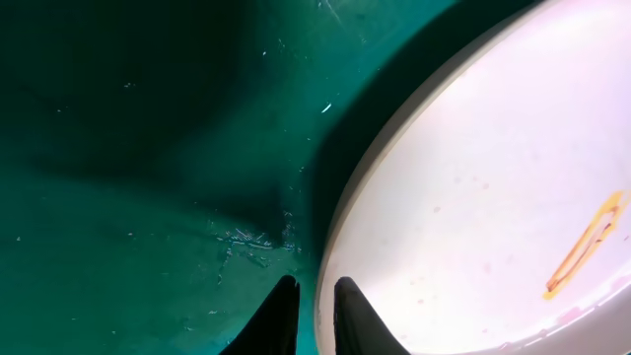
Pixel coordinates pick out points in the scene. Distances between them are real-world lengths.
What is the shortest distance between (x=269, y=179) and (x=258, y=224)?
0.02 m

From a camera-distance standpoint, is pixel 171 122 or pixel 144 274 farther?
pixel 144 274

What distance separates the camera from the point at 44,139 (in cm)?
7.5

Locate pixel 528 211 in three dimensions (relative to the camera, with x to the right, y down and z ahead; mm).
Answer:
(83, 13, 124)

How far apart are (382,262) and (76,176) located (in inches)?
3.85

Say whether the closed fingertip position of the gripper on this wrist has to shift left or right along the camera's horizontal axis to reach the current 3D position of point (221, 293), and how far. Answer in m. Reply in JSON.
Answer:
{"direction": "left", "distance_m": 0.032}

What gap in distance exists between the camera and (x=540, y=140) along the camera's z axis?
10.7cm

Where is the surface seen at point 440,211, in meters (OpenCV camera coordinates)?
(0.044, 0.012, 0.113)

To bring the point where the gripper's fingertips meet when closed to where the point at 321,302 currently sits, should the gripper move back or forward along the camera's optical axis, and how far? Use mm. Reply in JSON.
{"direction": "forward", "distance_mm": 22}

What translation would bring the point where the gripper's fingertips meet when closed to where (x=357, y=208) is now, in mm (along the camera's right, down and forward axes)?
(14, -24, 8)

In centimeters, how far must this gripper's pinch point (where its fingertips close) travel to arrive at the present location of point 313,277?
2.0

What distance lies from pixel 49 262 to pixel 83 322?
0.03 meters

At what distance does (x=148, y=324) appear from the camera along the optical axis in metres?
0.11

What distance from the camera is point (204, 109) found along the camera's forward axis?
80 millimetres

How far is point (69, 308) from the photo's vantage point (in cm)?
10.0

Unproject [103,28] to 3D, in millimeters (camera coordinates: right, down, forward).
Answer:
(-45, -32, 67)

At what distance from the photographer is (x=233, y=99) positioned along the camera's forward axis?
0.263 feet

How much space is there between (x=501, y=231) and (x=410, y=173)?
5.5cm

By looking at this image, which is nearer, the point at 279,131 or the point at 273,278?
the point at 279,131

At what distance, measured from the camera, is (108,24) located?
0.07m

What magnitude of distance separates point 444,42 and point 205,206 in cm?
8.0

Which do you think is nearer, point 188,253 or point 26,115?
point 26,115

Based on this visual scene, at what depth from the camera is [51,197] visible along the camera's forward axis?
82mm

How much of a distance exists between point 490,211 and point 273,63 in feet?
0.31

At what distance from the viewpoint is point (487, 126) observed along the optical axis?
0.10 m
